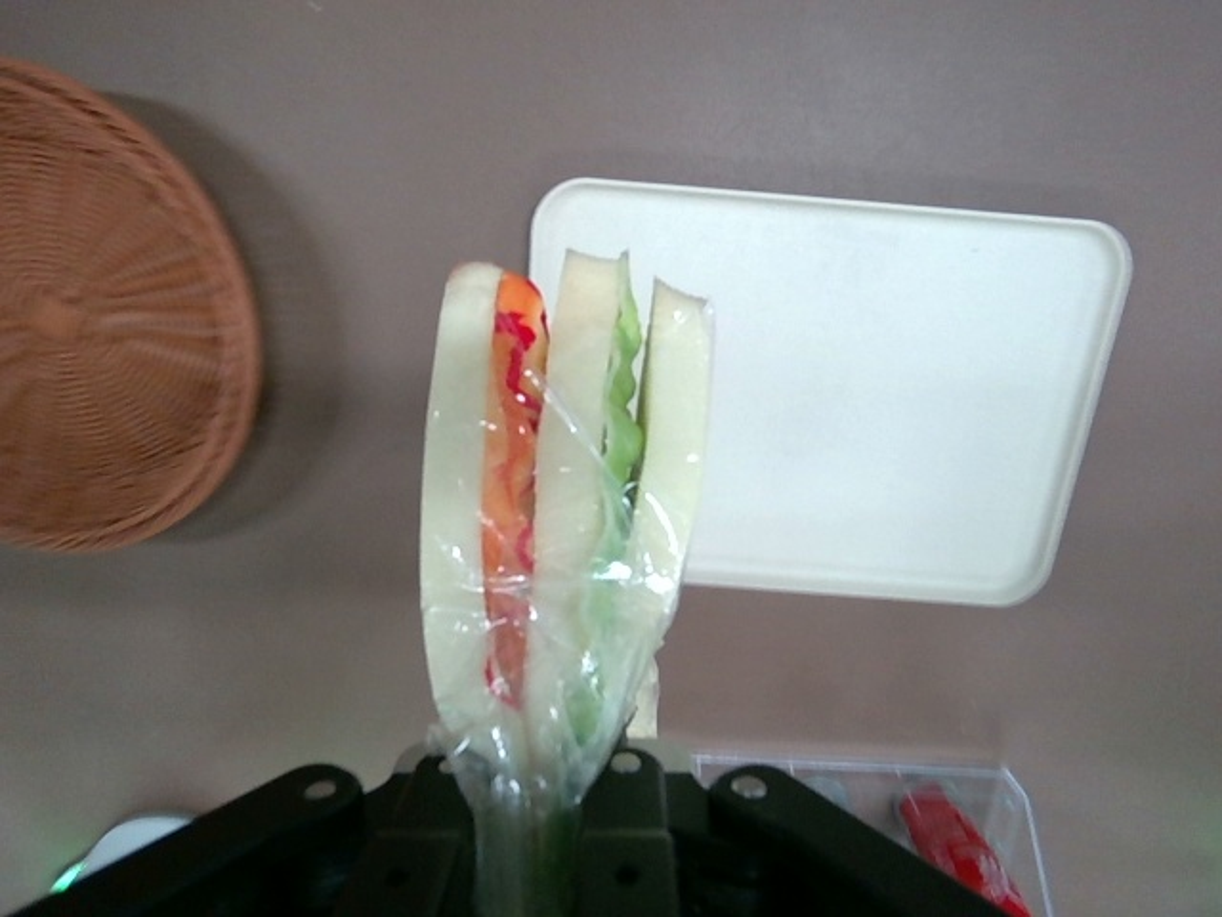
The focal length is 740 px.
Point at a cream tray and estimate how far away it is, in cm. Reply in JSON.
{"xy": [877, 402], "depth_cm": 49.7}
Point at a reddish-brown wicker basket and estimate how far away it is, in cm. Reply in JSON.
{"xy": [115, 411], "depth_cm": 49.3}
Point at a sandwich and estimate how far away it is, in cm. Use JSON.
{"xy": [564, 507], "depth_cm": 11.7}
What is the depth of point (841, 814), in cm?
10.3
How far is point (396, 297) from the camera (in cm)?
48.3
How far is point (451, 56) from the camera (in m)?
0.440
